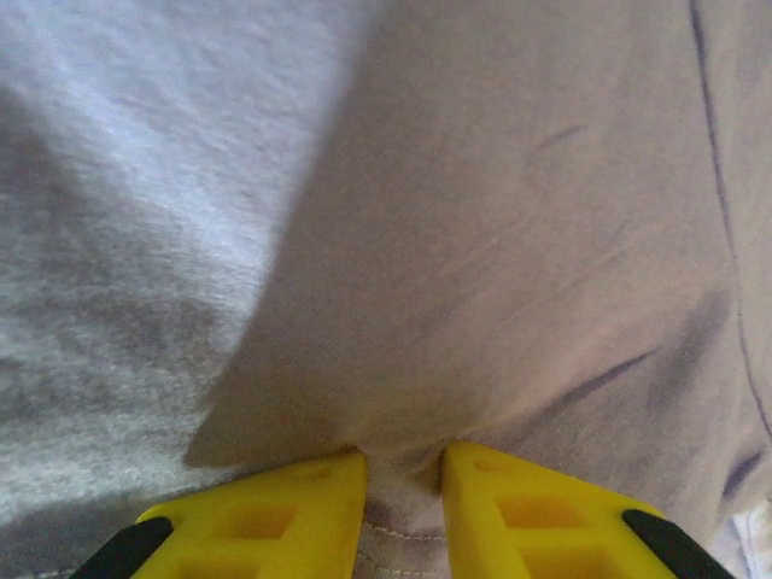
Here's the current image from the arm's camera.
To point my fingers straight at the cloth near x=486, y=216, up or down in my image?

Up.

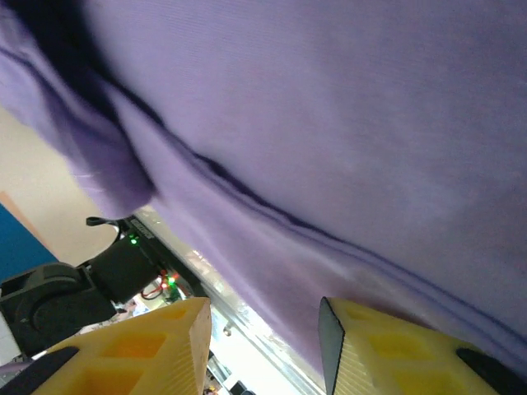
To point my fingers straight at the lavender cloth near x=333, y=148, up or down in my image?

Up.

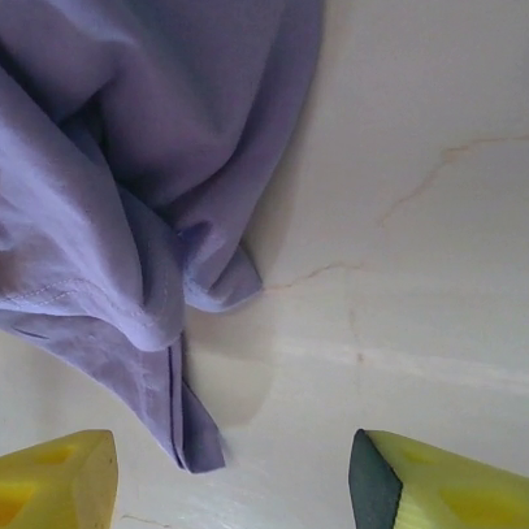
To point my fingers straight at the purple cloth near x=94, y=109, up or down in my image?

Up.

